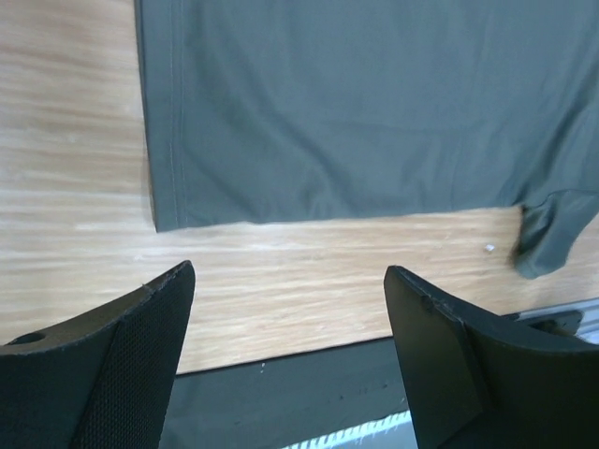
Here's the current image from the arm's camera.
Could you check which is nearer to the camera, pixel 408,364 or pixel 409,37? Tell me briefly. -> Looking at pixel 408,364 and pixel 409,37, what sits nearer the lens is pixel 408,364.
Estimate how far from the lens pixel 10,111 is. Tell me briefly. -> The estimated depth of pixel 10,111 from the camera is 18.1 cm.
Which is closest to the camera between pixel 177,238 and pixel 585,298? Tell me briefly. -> From the camera's viewpoint, the closer of pixel 177,238 and pixel 585,298 is pixel 177,238.
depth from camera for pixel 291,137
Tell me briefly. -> Pixel 291,137 has a depth from the camera of 25.2 cm.
